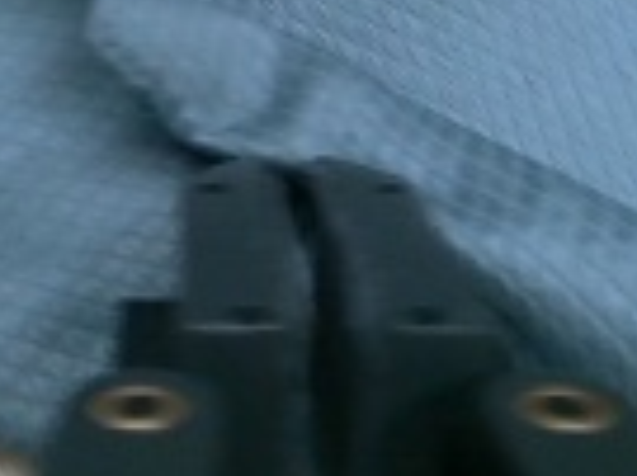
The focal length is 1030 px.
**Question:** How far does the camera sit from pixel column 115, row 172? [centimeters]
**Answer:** 9.9

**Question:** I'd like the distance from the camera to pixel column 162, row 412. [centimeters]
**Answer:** 7.2

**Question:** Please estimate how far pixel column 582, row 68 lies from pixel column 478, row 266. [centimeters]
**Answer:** 3.1

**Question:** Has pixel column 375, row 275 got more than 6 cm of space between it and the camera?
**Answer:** Yes.

